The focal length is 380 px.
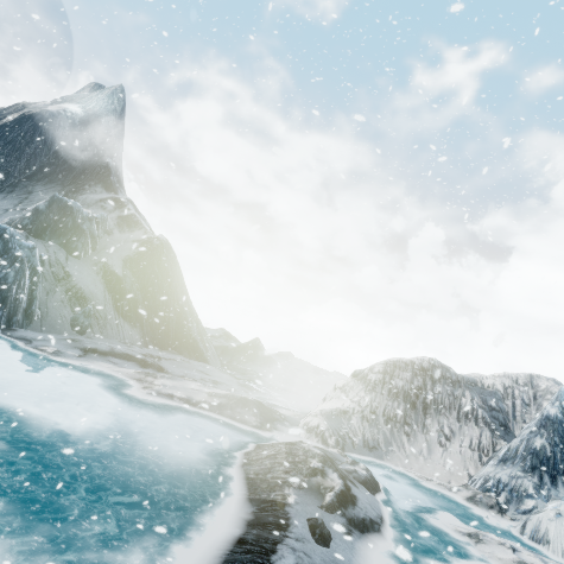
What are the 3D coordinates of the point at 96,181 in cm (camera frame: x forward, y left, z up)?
(4396, 2151, 1161)

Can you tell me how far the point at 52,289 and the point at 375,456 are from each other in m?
23.4

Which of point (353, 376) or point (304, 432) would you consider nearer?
point (304, 432)

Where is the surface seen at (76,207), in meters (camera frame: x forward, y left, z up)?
(32.36, 17.60, 6.33)

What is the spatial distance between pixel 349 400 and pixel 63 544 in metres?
15.6

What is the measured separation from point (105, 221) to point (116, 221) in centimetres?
267

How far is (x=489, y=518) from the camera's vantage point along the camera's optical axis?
12020 mm

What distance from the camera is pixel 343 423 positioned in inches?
677

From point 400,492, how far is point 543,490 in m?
5.32

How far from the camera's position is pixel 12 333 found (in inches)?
763

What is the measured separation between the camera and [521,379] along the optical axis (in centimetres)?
2141

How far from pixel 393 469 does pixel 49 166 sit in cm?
4699

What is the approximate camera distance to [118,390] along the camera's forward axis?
14.6 meters

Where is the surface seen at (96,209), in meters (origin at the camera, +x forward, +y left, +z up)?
(39.05, 19.14, 7.39)

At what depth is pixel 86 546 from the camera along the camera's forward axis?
517 centimetres

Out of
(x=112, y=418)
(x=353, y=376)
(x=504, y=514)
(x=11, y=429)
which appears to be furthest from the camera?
(x=353, y=376)

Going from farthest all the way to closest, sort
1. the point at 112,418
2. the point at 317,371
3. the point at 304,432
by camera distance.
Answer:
the point at 317,371 → the point at 304,432 → the point at 112,418

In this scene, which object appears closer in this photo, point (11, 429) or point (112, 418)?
point (11, 429)

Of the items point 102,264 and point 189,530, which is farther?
point 102,264

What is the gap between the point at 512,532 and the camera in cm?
1141

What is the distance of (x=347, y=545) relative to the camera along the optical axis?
270 inches

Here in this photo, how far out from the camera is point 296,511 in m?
7.40

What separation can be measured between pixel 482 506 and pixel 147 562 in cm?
1208
